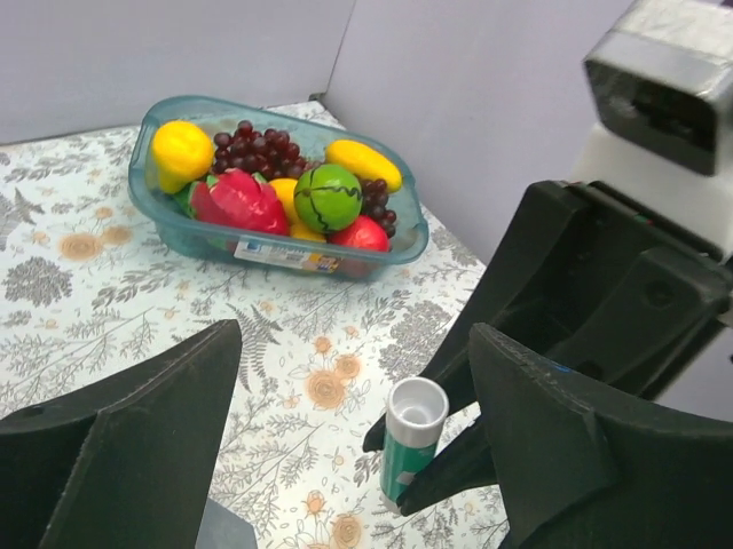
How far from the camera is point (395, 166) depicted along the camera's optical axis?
2.191ft

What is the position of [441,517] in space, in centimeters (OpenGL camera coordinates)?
(8.5, -24.3, -45.4)

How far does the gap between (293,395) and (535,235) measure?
371 millimetres

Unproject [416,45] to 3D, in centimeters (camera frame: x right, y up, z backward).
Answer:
(9.6, 38.2, -72.8)

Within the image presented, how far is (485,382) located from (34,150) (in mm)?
640

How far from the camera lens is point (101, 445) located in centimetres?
6.9

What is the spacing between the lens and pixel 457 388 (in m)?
0.179

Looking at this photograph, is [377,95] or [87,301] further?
[377,95]

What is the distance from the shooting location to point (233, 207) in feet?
1.641

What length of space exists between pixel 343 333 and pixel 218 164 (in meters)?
0.278

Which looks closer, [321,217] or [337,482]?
[337,482]

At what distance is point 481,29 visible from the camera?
0.648 m

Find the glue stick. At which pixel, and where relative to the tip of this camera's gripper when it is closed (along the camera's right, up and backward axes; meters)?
(410, 440), offset (0.019, -0.035, 0.003)

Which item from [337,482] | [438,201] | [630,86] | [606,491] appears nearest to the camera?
[606,491]

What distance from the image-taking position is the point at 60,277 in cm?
46.4

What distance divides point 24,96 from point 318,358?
476mm

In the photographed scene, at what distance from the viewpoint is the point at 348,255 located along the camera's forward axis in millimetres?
521

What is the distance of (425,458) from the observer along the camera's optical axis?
0.509ft
